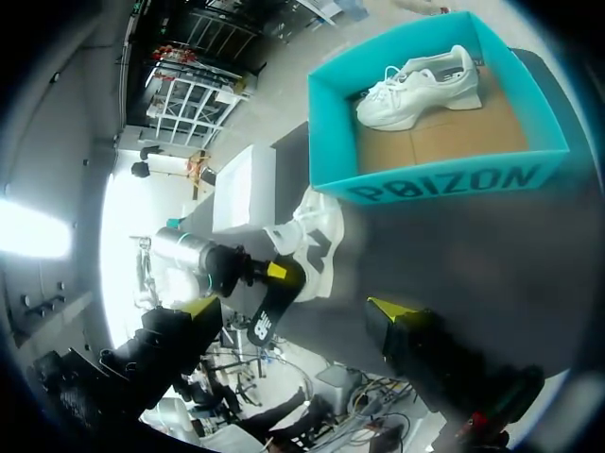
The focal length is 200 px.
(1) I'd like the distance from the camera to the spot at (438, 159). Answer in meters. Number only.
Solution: 0.287
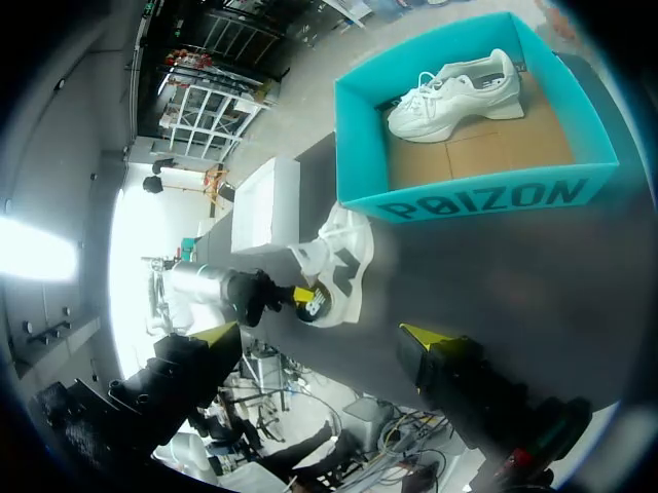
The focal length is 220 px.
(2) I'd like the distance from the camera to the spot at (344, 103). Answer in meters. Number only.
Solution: 0.352
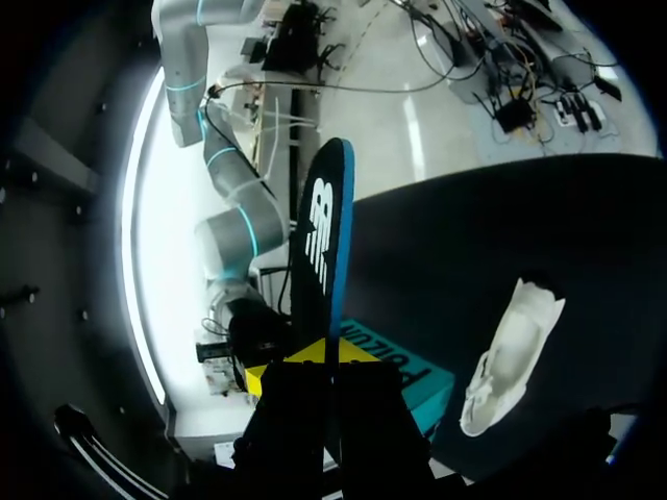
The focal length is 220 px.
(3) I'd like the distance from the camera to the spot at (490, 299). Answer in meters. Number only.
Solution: 0.304
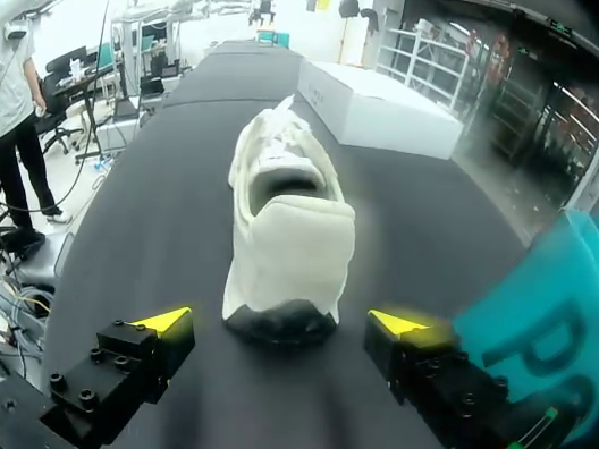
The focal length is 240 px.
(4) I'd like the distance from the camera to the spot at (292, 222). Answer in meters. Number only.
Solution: 0.106
